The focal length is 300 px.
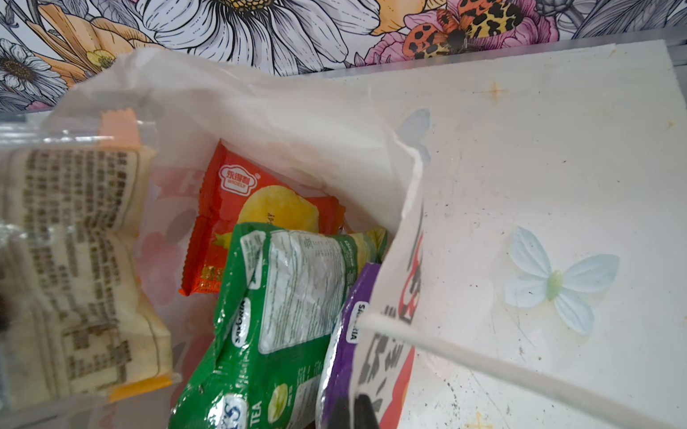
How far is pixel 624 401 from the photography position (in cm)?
25.4

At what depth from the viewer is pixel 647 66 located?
1.213 feet

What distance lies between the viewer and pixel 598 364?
0.268 m

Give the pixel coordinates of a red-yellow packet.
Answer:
[230,218]

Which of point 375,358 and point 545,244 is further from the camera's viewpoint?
point 545,244

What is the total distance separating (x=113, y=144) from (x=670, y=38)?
60.7 centimetres

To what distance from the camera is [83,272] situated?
0.310 feet

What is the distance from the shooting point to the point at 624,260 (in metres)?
0.297

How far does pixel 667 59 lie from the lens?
368mm

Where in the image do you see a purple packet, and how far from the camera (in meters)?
(335, 384), 0.149 meters

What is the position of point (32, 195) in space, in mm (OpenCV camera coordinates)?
(-88, -5, 89)

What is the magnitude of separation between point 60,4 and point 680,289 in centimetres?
78.3

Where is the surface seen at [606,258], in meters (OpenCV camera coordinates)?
(0.275, 0.043, 0.301)

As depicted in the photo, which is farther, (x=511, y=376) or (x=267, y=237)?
(x=511, y=376)

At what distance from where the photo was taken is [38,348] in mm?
90

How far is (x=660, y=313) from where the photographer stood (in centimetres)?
27.4

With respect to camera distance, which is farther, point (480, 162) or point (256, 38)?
point (256, 38)

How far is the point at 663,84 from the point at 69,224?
551mm

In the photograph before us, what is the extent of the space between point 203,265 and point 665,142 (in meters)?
0.483
